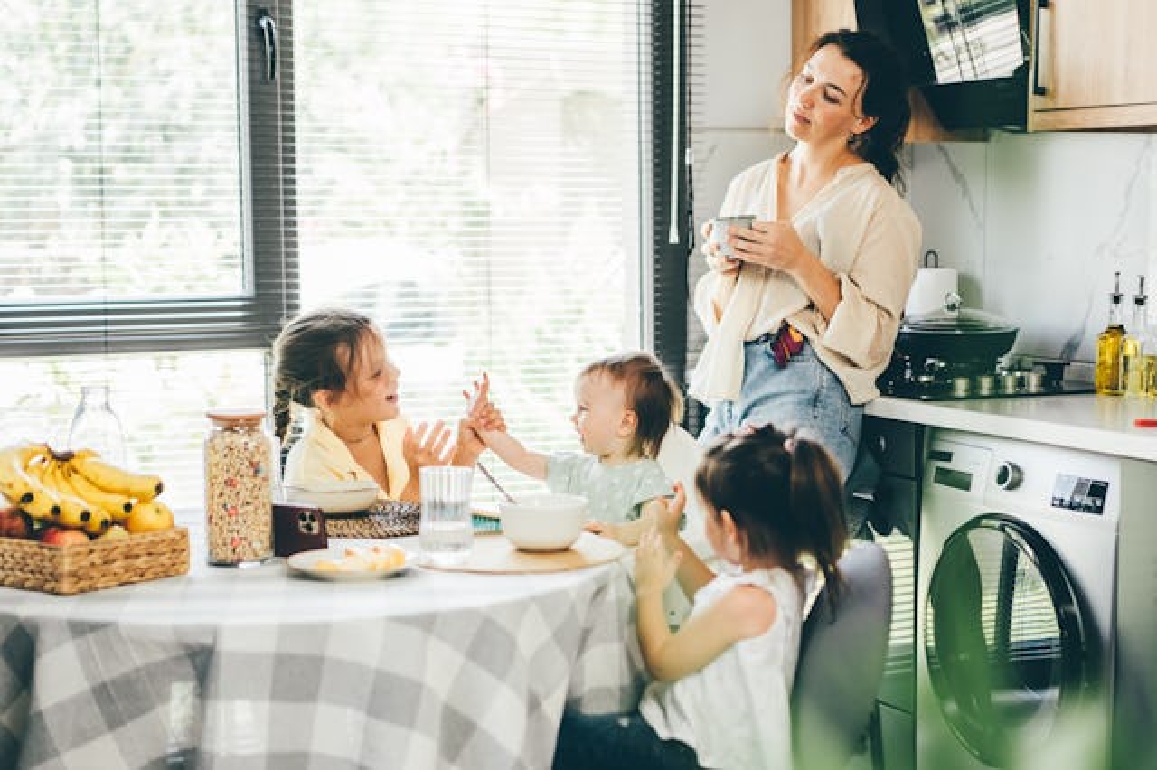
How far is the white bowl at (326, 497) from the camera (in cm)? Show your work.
Edges: (284, 499), (379, 496)
Physical size ≈ 15.2 cm
Size in the image = sqrt((379 - 284)^2 + (499 - 496)^2) = 95 px
Focal length ≈ 1500 px
Distance = focal length * physical size / size in the image = 1500 * 15.2 / 95 = 240.0 cm
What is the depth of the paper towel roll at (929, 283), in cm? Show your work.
Edges: (931, 249), (931, 314)
Physical size ≈ 15.8 cm
Size in the image = 314 - 249 = 65 px
Distance = focal length * physical size / size in the image = 1500 * 15.8 / 65 = 364.6 cm
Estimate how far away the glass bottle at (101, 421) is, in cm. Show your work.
Edges: (106, 385), (106, 461)
Physical size ≈ 11.1 cm
Size in the image = 461 - 385 = 76 px
Distance = focal length * physical size / size in the image = 1500 * 11.1 / 76 = 219.1 cm
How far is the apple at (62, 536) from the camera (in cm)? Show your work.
Edges: (42, 534), (89, 540)
Physical size ≈ 6.2 cm
Size in the image = sqrt((89 - 42)^2 + (540 - 534)^2) = 47 px
Distance = focal length * physical size / size in the image = 1500 * 6.2 / 47 = 197.9 cm
